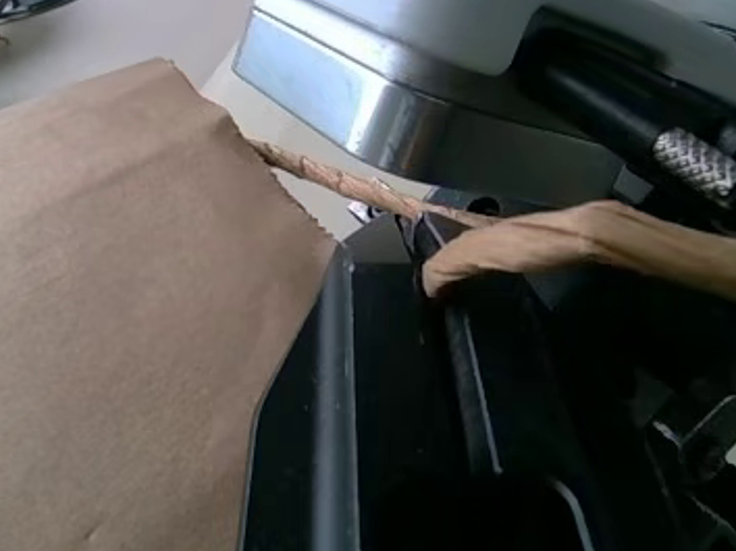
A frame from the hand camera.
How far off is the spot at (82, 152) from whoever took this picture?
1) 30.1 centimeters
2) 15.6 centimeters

2)

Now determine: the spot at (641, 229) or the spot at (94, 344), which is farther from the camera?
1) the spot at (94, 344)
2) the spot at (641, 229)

1)

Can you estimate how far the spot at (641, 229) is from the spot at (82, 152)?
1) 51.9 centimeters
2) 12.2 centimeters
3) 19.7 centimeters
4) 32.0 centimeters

2)

